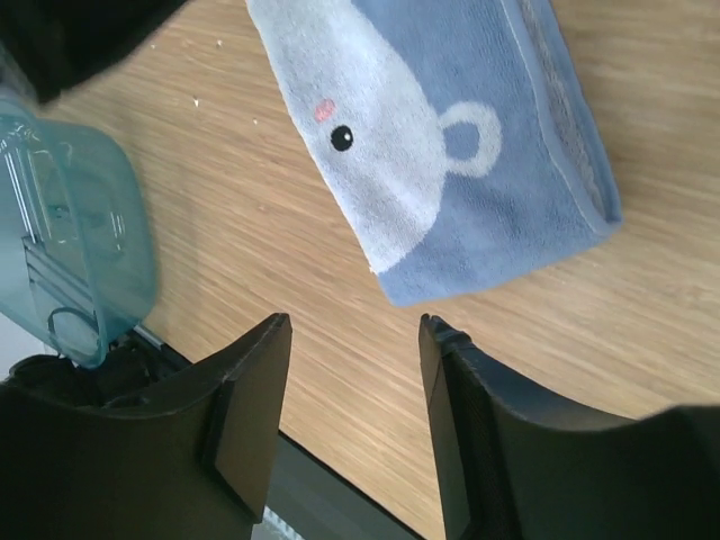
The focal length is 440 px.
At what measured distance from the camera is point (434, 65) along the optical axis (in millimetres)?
209

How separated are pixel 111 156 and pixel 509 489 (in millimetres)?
467

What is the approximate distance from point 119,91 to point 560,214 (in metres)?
0.39

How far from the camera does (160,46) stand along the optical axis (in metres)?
0.34

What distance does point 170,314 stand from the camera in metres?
0.46

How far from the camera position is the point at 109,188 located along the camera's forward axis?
1.453 feet

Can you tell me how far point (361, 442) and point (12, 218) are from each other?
0.57 meters

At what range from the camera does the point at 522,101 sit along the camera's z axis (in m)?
0.19

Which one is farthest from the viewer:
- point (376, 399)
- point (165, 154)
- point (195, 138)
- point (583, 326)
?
point (165, 154)

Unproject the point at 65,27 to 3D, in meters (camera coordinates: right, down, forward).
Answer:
(-0.065, -0.053, 0.096)

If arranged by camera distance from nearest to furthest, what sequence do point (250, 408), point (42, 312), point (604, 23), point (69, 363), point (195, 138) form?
point (250, 408), point (604, 23), point (195, 138), point (69, 363), point (42, 312)

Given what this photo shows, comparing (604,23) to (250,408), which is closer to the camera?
(250,408)

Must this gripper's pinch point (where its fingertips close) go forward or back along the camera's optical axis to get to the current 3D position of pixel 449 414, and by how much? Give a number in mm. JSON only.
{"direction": "back", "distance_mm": 42}

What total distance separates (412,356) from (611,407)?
0.384ft

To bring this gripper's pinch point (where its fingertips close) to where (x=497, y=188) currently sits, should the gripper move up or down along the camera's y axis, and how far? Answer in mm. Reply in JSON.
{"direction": "up", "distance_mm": 57}

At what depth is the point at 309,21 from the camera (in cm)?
24.1

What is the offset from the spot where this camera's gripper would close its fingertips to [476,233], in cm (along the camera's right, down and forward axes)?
(6.1, -3.6, 7.4)

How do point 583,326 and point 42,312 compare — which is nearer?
point 583,326

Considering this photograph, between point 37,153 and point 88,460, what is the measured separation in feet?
2.01

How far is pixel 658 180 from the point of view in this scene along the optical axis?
0.607 ft

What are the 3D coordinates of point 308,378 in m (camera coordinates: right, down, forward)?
(-0.043, 0.089, 0.360)

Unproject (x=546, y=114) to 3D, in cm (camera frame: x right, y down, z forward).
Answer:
(7.8, -6.6, 18.5)

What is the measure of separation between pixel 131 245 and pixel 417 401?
1.106 ft

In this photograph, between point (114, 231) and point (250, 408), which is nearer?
point (250, 408)

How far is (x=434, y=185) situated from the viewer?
22.7cm

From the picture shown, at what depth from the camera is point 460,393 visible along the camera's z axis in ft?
0.31

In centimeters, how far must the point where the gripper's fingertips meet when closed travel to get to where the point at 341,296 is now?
16.3
